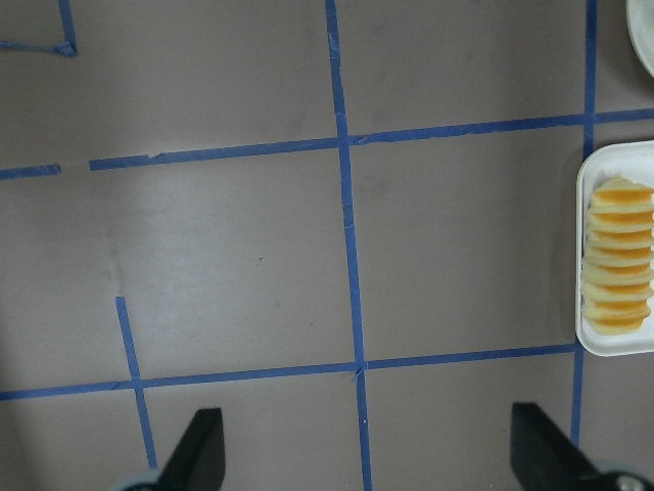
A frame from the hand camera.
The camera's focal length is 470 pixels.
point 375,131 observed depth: 46 centimetres
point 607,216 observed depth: 44 centimetres
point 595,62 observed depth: 45 centimetres
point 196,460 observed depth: 12 centimetres
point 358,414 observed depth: 53 centimetres
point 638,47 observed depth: 42 centimetres
